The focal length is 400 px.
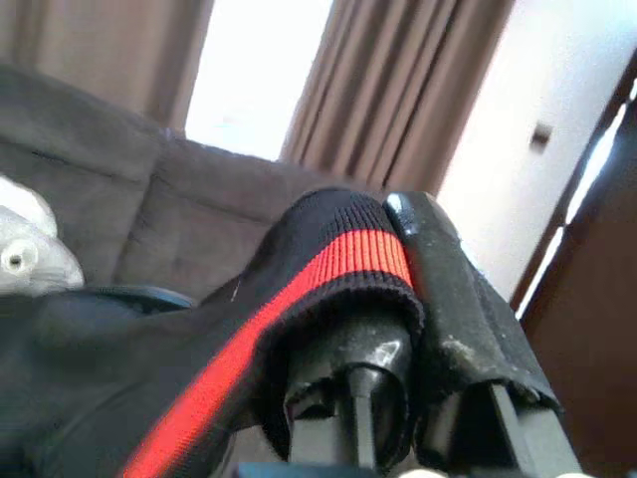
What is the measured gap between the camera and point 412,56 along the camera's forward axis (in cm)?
134.6

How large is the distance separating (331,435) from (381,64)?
1442 mm

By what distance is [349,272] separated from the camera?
0.06 meters

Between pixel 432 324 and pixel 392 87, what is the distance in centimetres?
143.1

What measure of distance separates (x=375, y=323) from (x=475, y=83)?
1.51m

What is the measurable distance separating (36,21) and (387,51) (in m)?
1.04

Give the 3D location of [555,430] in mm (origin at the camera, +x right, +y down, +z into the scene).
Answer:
(38, 32, 65)

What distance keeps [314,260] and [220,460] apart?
3.5 cm

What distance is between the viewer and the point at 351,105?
4.584 ft

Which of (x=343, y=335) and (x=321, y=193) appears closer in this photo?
(x=343, y=335)

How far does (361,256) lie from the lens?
0.208 feet

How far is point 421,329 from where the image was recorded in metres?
0.06

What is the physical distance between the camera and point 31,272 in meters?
0.81

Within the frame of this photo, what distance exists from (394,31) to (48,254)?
1.19 m

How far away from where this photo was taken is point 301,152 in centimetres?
144.1

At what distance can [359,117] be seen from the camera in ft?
4.56

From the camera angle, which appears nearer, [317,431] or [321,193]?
[317,431]

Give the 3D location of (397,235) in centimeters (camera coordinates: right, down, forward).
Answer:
(1.5, 0.0, 7.5)

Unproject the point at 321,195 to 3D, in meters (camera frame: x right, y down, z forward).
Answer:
(0.001, -0.009, 0.088)

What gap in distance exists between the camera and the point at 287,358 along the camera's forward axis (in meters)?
0.06
